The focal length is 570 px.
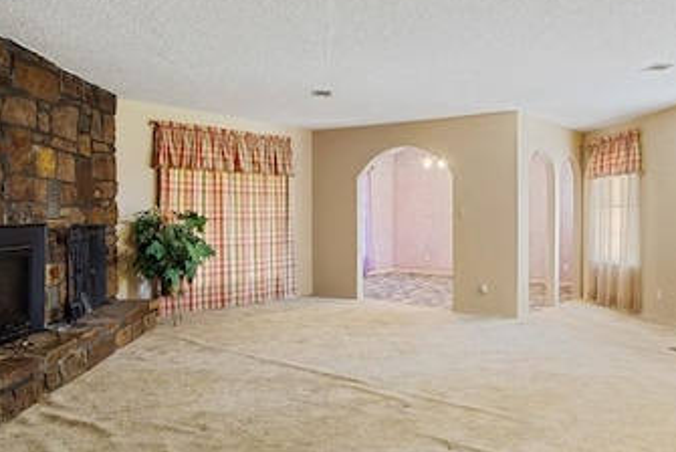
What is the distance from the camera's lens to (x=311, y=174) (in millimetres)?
8092

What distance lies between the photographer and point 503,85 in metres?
4.91

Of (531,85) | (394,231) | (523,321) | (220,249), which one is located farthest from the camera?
(394,231)

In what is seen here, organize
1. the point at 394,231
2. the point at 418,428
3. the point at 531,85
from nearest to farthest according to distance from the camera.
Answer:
the point at 418,428, the point at 531,85, the point at 394,231

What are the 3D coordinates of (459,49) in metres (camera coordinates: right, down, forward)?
(0.85, -1.22, 3.85)

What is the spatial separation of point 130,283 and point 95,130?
67.2 inches

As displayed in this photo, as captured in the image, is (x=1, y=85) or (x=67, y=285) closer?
(x=1, y=85)

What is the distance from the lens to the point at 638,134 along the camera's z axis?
245 inches

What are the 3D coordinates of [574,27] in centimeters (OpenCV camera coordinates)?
(143, -120, 326)

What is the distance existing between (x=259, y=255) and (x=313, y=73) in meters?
3.38

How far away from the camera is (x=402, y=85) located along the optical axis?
504 cm

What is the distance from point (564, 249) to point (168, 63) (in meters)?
6.55

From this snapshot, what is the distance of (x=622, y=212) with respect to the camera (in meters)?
6.65

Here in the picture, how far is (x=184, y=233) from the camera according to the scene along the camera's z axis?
20.3 ft

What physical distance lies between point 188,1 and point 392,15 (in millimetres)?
1102

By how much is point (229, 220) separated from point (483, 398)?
443 cm

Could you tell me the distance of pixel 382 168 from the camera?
11.2 meters

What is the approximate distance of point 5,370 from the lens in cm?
351

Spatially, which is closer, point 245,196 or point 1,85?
point 1,85

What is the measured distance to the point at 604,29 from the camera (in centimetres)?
327

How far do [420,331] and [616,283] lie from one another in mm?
2930

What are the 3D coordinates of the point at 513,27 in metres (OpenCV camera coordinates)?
(1.07, -1.21, 3.33)

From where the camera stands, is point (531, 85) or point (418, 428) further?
point (531, 85)
